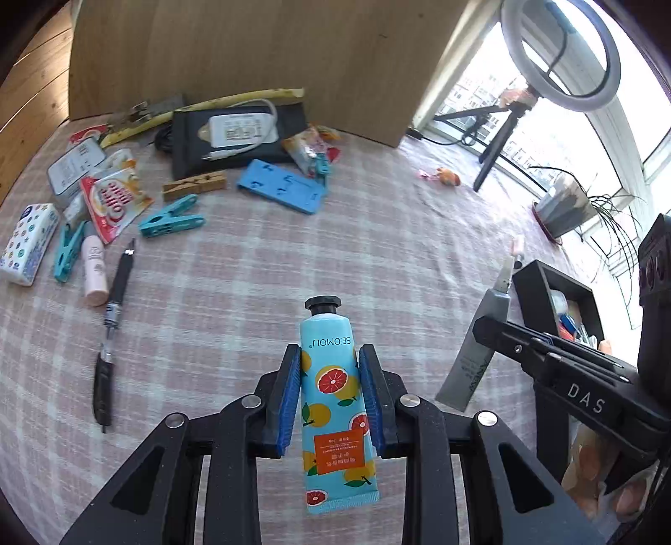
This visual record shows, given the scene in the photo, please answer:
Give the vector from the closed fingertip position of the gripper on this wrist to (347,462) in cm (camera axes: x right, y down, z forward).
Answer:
(0.7, 4.3, -3.8)

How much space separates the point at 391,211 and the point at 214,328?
204 mm

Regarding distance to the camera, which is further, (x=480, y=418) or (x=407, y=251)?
(x=407, y=251)

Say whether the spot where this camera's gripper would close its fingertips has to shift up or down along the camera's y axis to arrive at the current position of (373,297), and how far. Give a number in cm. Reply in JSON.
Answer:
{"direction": "up", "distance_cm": 2.4}

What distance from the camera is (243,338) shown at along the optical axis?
0.160 m

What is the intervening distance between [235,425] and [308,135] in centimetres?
26.3

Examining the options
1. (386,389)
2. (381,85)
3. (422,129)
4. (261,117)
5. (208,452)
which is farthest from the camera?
(422,129)

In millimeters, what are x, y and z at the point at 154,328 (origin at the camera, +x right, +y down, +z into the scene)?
(-118, 30, 141)

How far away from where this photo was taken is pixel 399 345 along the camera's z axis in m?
0.194

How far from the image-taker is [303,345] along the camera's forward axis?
11.6 centimetres

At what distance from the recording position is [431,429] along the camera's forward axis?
0.063 meters

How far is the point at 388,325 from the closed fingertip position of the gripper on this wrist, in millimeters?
82

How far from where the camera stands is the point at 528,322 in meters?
0.258

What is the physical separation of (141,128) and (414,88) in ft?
1.116

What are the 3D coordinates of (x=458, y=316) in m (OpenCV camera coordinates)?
(0.123, 0.032, 0.227)

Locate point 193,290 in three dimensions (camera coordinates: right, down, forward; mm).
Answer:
(-96, 5, 162)

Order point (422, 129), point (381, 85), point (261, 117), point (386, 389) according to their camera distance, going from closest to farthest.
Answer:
point (386, 389) → point (261, 117) → point (381, 85) → point (422, 129)

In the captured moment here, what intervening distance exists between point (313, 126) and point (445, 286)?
0.217m

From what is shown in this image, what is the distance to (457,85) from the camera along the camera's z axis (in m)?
0.339

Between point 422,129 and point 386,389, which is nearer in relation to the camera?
point 386,389

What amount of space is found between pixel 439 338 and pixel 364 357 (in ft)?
0.427

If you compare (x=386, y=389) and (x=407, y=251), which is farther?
(x=407, y=251)

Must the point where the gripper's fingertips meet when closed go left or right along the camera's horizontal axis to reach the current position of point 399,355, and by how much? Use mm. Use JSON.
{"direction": "right", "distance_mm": 53}

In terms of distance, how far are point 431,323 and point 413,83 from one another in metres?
0.301

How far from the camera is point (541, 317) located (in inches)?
9.38

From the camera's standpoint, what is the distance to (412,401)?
7.6 cm

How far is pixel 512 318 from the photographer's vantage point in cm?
25.9
